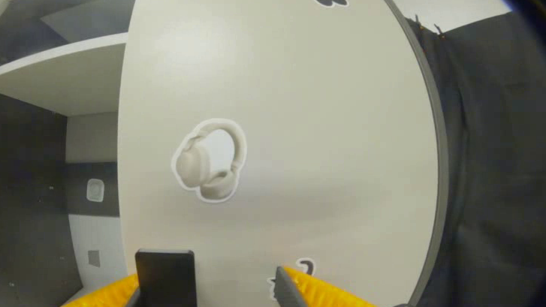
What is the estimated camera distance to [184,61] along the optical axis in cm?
13.3

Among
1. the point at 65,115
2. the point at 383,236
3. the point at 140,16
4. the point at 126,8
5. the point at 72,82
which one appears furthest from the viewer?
the point at 65,115

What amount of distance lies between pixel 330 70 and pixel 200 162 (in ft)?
0.378

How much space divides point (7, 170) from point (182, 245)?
30.3 centimetres

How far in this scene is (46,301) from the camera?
18.5 centimetres

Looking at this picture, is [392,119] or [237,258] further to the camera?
[392,119]

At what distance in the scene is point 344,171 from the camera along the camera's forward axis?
15.7 centimetres

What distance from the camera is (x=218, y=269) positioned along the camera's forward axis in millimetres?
130

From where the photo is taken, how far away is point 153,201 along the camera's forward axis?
0.401 ft

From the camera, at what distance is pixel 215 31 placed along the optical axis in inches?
5.51

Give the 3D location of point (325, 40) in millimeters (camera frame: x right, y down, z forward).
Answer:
(45, -95, 162)

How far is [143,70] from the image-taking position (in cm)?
12.6

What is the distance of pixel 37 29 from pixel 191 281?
0.458m

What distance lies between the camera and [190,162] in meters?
0.129

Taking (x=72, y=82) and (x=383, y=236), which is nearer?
(x=383, y=236)

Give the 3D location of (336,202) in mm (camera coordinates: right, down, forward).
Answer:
(43, 35, 154)

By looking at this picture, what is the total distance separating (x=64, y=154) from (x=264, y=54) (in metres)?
0.407

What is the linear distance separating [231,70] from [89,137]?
34.9 cm

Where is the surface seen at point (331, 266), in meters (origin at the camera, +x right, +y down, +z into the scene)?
(0.047, 0.089, 0.152)

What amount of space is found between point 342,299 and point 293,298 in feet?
0.088

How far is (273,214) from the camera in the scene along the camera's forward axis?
0.142 metres

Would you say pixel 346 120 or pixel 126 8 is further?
pixel 126 8

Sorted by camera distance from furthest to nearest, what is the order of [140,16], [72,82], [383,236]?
[72,82] → [383,236] → [140,16]
